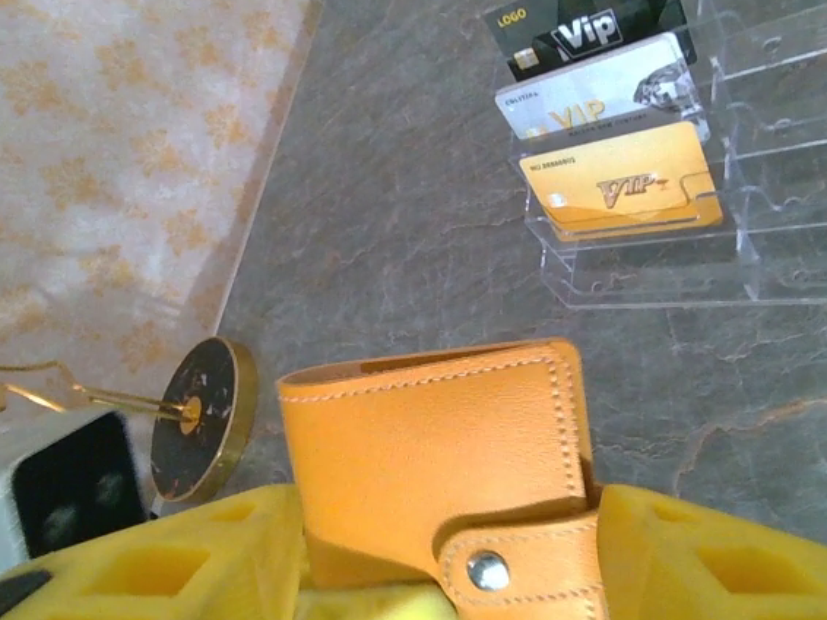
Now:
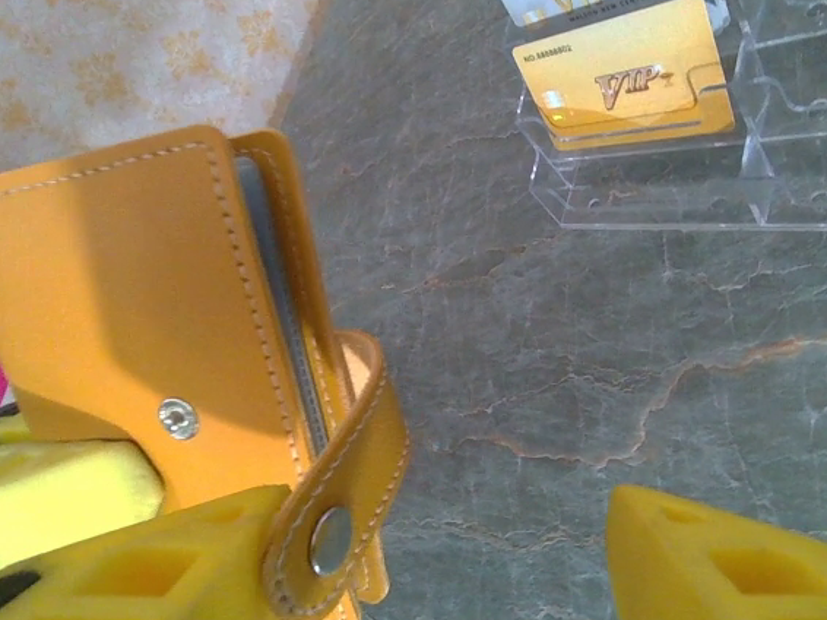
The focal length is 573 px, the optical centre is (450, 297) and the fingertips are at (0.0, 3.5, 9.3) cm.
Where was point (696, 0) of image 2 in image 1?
[686, 125]
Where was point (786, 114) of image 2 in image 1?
[766, 211]
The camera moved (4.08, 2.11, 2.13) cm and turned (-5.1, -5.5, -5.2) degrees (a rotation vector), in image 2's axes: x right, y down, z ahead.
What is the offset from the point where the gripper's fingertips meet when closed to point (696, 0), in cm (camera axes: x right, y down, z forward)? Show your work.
In image 1: (686, 125)
Lens distortion: small
Corrected for the turn = (686, 125) rotated by (5.1, 5.5, 5.2) degrees = (780, 85)
Disparity in y = 85 - 0 = 85 px
Pixels from centre = 85 - 297 = -212 px
Depth = (focal length · move down - pixels from centre · move ahead) / disparity = (573 · 2.11 - (-212) · 2.13) / 85 = (1209.03 - (-451.56)) / 85 = 1660.59 / 85 = 19.5 cm
Right of the camera ≈ 8.5 cm
Down from the camera ≈ -10.2 cm
Offset = (right, down, depth) - fingertips = (8.5, -10.2, 19.5) - (0.0, 3.5, 9.3) = (8.5, -13.7, 10.2) cm
Would the fingertips close on that exact spot? no
